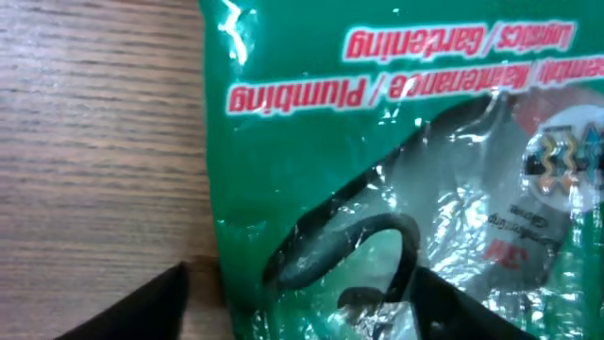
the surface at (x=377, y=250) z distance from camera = 3.5 inches
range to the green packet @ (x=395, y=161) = 3.7 inches
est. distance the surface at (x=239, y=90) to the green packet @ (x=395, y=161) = 2.0 inches
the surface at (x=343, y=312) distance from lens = 3.6 inches
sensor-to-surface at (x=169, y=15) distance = 3.3 inches
